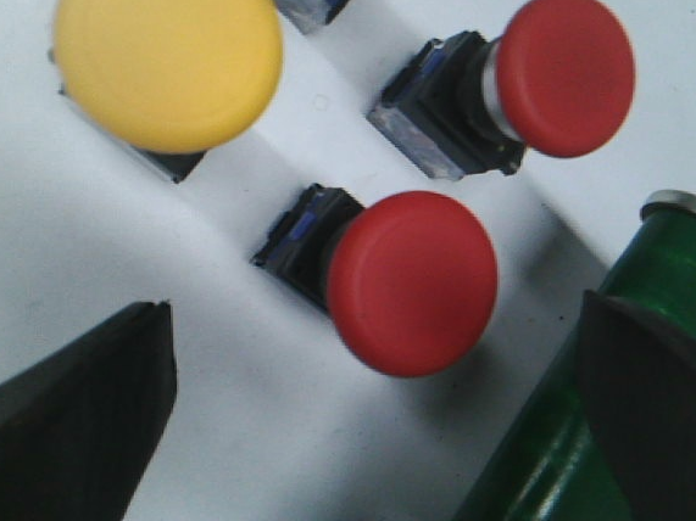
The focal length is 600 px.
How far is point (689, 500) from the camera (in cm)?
8.3
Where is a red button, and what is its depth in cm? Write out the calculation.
Pixel: (412, 280)
Endpoints: (411, 191), (411, 375)
Span in the image = 375 - 191 = 184 px
True span ≈ 3.8 cm
Distance from the camera = focal length · true span / span in the image = 600 · 3.8 / 184 = 12.4 cm
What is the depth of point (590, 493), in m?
0.15
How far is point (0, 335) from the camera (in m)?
0.16
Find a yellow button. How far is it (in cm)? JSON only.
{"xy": [168, 49], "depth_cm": 10.4}
